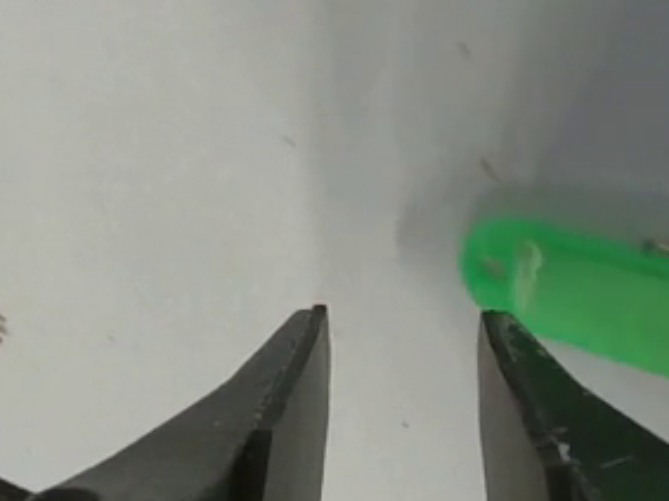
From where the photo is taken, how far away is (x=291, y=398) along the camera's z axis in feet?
0.350

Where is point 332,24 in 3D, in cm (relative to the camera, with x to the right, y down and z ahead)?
(0.0, -3.9, 15.9)

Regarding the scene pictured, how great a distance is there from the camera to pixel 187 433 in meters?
0.096

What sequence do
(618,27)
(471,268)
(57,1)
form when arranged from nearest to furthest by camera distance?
1. (618,27)
2. (471,268)
3. (57,1)

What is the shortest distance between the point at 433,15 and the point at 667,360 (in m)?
0.067

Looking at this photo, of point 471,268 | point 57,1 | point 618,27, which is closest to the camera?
point 618,27

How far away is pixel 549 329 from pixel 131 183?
9.8 cm

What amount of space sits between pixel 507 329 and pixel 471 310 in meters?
0.040

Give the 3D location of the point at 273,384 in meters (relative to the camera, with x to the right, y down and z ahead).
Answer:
(-0.007, 0.016, 0.110)

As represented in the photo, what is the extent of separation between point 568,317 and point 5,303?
0.159 metres

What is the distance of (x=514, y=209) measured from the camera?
0.156m

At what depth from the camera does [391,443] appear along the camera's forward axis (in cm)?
19.8

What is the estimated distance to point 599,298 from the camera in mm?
145

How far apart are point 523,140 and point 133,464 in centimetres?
8.7

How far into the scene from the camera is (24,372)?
26.1cm

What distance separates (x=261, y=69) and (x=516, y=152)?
0.167ft

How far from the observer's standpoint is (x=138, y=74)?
188mm

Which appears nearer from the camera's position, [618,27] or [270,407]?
[270,407]

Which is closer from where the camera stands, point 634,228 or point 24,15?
point 634,228

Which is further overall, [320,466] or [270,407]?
[320,466]

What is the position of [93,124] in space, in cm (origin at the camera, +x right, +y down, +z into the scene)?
(-5.1, -2.7, 20.1)

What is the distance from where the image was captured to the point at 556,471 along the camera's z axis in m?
0.082

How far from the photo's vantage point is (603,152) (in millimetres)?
142
